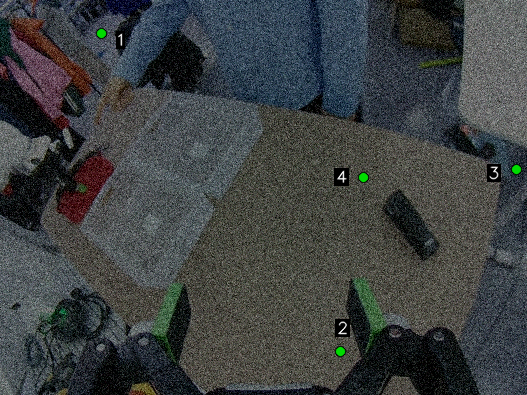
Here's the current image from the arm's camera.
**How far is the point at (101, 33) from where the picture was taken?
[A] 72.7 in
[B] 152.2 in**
B

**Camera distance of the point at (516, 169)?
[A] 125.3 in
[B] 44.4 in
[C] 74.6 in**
B

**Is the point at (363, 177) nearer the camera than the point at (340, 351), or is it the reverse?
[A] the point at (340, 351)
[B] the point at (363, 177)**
A

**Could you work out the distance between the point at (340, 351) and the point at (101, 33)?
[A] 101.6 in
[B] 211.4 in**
B

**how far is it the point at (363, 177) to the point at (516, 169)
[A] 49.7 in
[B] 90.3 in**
A

